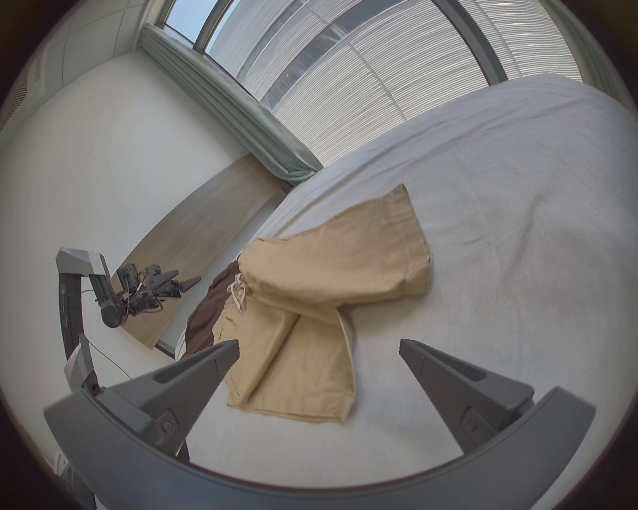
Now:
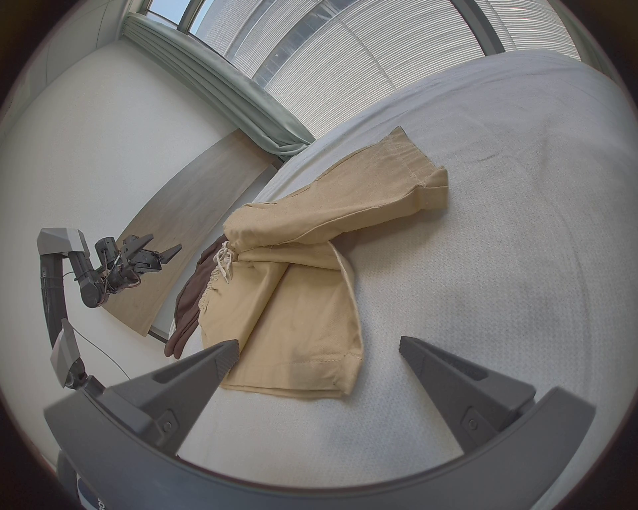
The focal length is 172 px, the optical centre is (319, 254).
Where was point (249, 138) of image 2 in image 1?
[260, 163]
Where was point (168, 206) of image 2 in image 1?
[180, 226]
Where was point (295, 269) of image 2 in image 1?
[305, 319]
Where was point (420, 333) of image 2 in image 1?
[394, 384]
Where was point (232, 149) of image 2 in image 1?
[243, 173]
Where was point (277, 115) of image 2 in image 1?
[288, 142]
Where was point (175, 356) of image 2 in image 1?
hidden
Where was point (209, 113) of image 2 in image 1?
[223, 136]
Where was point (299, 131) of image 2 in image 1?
[308, 158]
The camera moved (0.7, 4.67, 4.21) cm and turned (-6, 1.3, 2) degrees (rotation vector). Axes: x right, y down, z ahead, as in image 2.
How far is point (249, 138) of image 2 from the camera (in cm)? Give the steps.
In image 1: (260, 163)
Lens distortion: too large to triangulate
Depth: about 110.2 cm
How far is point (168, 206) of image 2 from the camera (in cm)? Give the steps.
In image 1: (180, 226)
Lens distortion: too large to triangulate
Depth: about 73.2 cm
